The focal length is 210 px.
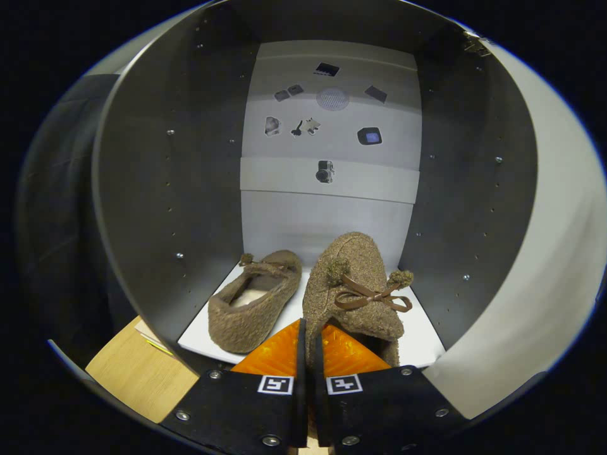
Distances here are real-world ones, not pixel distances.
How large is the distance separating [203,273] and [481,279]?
362 millimetres

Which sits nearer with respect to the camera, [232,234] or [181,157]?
[181,157]

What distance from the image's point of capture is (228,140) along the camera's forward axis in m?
0.311

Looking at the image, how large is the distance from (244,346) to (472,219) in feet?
0.996

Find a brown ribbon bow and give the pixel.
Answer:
(368, 296)

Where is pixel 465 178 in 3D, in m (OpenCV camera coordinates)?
(0.207, -0.076, 0.200)

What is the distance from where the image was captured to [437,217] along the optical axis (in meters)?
0.277

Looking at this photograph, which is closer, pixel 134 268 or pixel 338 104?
pixel 134 268

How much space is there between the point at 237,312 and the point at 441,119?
16.44 inches

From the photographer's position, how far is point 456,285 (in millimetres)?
199

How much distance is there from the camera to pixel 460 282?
0.193 metres

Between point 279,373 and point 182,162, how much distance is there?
0.839 feet

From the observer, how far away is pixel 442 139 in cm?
24.8

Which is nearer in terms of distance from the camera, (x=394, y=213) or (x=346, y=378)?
(x=346, y=378)

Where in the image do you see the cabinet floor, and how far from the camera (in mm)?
(422, 328), 225 mm

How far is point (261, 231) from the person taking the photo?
42.2 centimetres

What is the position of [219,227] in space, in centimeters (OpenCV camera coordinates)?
(-14.0, -0.2, 32.7)

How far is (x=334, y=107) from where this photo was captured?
33.3 centimetres

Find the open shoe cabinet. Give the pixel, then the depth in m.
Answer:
[169,189], 0.198 m

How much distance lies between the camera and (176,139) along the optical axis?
187 mm

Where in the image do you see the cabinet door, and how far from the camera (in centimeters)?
(484, 202), 16.3 centimeters
